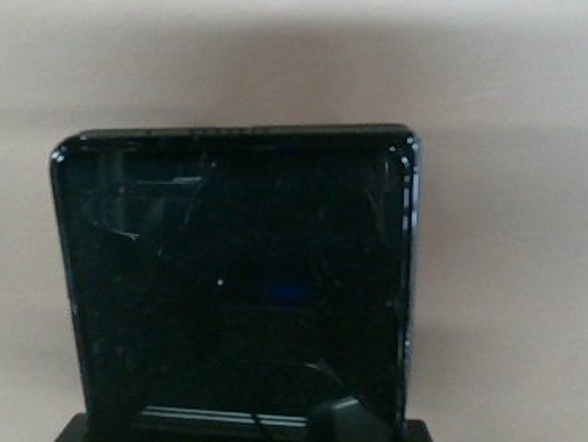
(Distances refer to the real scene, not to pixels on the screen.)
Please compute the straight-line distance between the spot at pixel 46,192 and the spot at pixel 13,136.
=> 1.8 cm.
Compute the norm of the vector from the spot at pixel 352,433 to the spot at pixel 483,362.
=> 7.0 cm.
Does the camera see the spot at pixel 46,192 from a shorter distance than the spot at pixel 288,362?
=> No.
